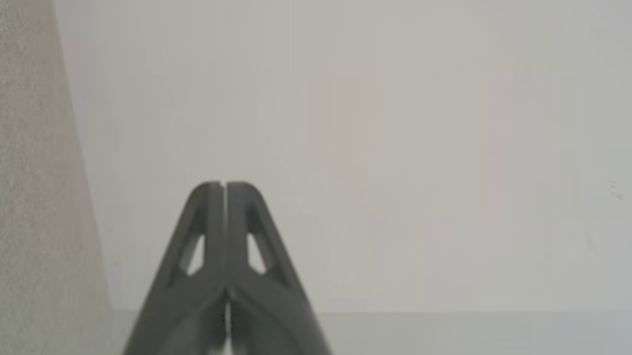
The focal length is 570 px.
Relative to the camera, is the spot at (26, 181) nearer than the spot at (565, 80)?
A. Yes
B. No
A. Yes

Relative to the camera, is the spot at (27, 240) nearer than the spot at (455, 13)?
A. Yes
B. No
A. Yes

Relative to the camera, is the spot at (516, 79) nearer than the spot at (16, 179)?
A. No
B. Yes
A. No

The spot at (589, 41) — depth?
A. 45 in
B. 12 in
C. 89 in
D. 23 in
D. 23 in

